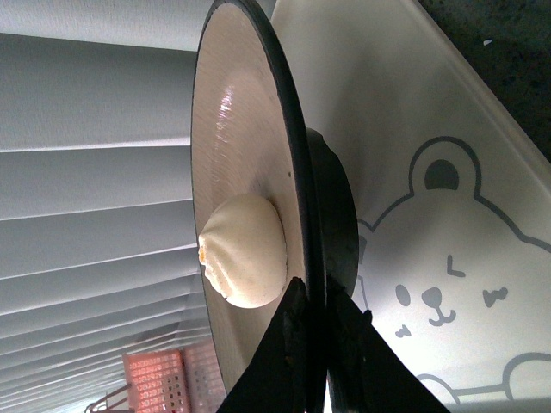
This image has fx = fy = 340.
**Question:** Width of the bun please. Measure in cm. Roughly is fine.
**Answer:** About 4 centimeters

